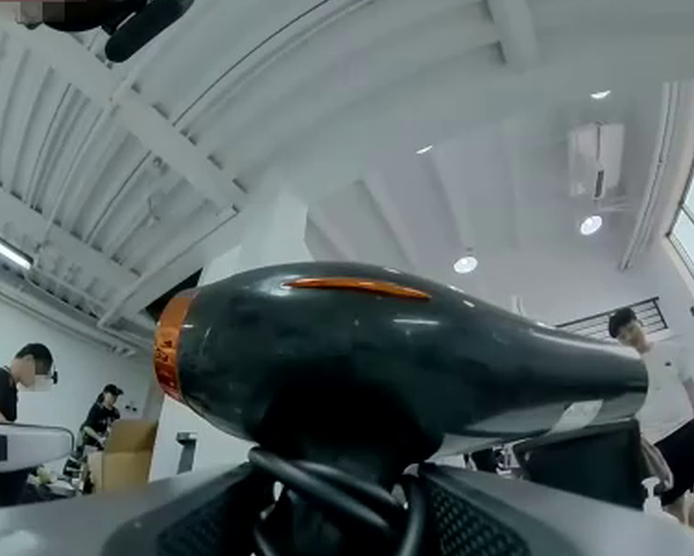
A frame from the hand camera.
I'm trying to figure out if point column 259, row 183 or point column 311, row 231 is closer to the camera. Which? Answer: Point column 259, row 183.
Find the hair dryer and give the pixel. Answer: column 392, row 362
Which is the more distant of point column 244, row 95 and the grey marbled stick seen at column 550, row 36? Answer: Not in this picture.
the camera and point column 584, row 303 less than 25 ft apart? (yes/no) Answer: Yes.
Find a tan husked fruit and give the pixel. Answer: Tan husked fruit not visible.
